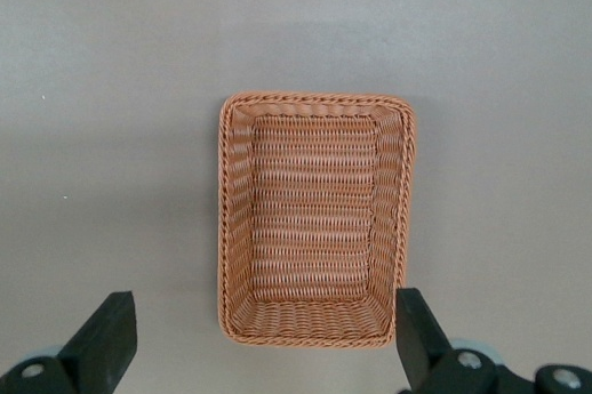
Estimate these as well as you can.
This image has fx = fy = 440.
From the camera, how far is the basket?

60.8 cm.

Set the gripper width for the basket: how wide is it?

23.9 cm.

